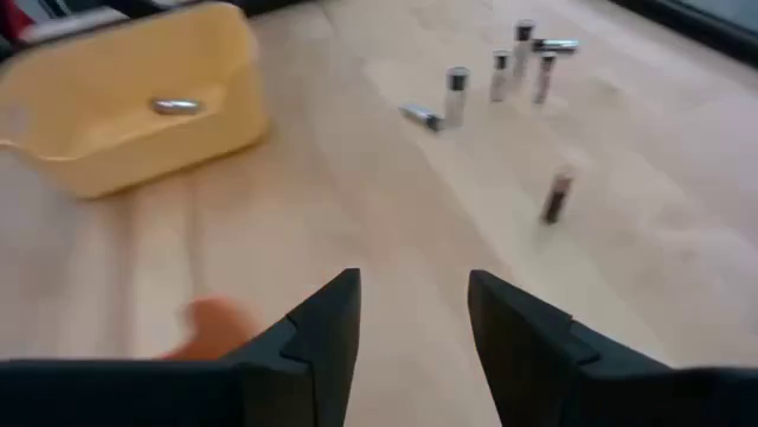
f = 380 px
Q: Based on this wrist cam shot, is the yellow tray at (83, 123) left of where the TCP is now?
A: Yes
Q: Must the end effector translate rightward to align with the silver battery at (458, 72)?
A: Yes
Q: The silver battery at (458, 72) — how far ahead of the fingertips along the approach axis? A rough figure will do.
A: Estimated 22 cm.
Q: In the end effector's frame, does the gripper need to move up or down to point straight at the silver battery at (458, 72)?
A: It's up in the gripper's frame.
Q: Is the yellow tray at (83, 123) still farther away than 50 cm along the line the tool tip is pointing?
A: No
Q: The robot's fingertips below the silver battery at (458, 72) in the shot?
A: Yes.
